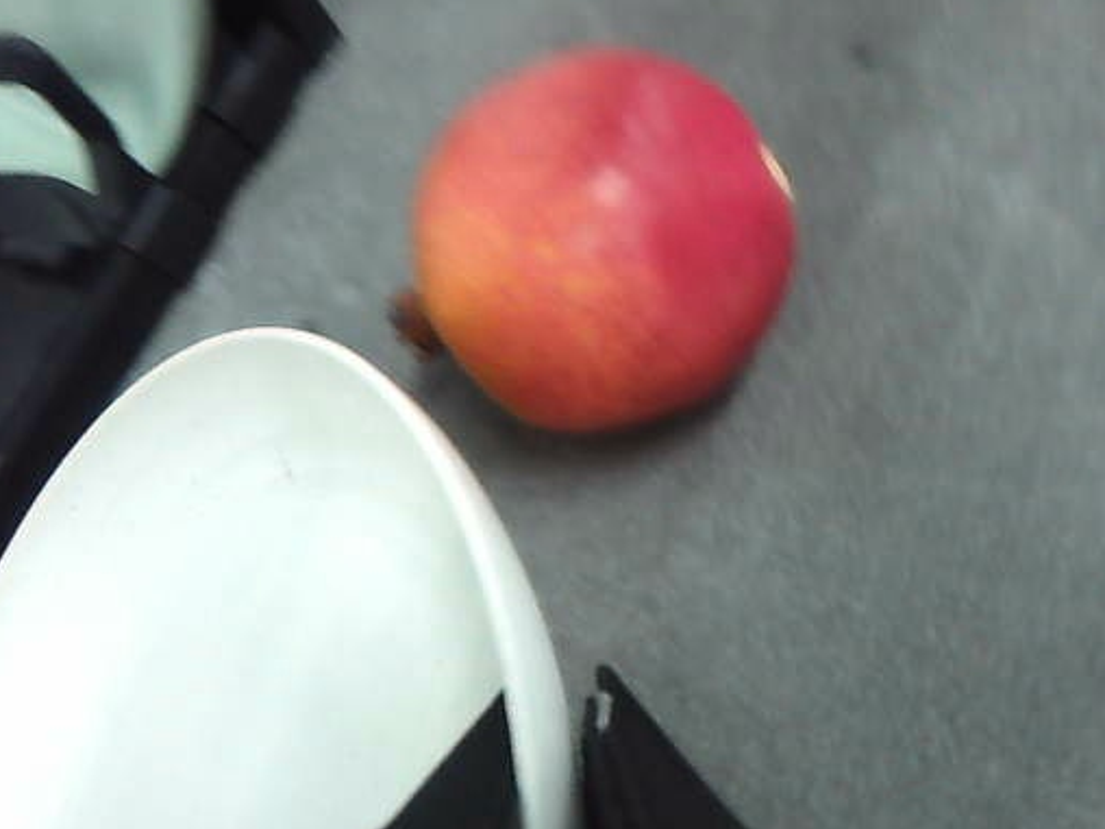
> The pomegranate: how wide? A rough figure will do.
8 centimetres
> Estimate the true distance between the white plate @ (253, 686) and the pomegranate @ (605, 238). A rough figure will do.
11 centimetres
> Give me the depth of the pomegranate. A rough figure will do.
18 centimetres
